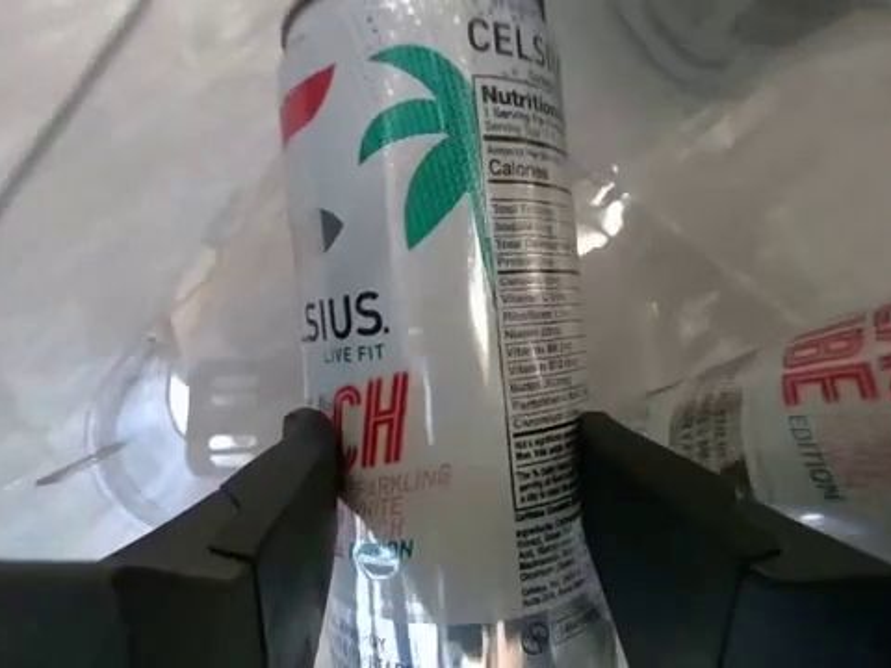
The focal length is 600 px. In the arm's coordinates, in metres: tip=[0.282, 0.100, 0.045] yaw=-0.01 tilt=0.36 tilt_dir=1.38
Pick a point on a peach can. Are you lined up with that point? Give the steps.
Peach can: at (426, 281)
Where the gripper would land: (468, 444)
Error right in the picture ≈ -0.009 m
Error up in the picture ≈ 0.029 m
Picture right, in the arm's axes = (cos(yaw), sin(yaw)) = (cos(-0.01), sin(-0.01)) = (1.000, -0.010)
Picture up, in the arm's axes = (-sin(yaw), cos(yaw)) = (0.010, 1.000)
Move = error right * picture right + error up * picture up = -0.009 * (1.000, -0.010) + 0.029 * (0.010, 1.000) = (-0.009, 0.029) m
New position = tip + move = (0.282, 0.100) + (-0.009, 0.029) = (0.273, 0.129) m
Distance to move = sqrt((-0.009)^2 + 0.029^2) = 0.030 m
Lined up (within 0.02 m)? 0.030 >= 0.02, so no
